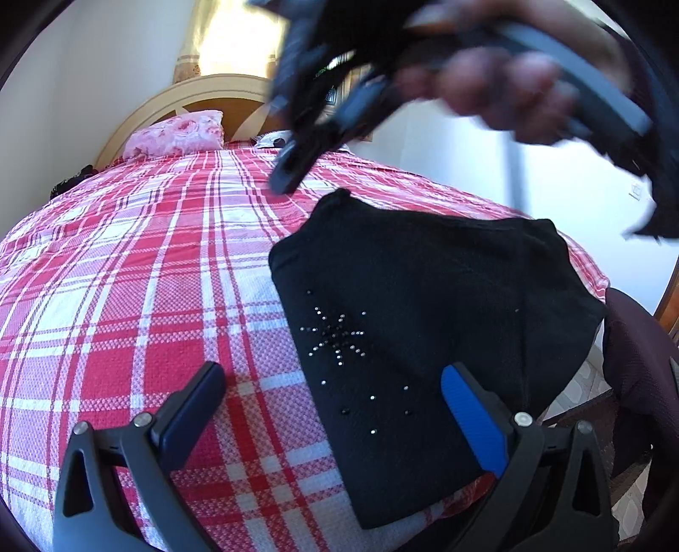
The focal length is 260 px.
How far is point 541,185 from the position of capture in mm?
1093

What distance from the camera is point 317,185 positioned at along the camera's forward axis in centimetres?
46.2

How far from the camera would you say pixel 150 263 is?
0.18 m

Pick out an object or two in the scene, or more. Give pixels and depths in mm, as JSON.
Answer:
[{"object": "red-and-white plaid bedspread", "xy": [127, 297], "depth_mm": 137}, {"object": "folded black rhinestone-studded pants", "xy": [424, 318], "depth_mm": 122}]

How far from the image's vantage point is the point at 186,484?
0.07 metres

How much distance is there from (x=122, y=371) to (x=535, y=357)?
22.1 cm

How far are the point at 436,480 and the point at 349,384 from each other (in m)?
0.06

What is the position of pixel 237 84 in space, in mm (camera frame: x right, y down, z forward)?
(-608, -1320, 1194)

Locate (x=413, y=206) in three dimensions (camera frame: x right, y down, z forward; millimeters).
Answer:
(119, -123, 353)

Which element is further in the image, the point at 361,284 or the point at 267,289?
the point at 267,289

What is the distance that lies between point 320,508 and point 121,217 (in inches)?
14.85

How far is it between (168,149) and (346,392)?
4.238ft

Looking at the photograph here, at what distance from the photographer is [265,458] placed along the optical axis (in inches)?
3.29

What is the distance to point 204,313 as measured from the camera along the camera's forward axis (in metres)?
0.14

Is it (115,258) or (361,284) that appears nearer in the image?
(361,284)

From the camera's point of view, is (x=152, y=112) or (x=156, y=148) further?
(x=152, y=112)

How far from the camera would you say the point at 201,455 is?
77 millimetres

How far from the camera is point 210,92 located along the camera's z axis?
3.792 feet
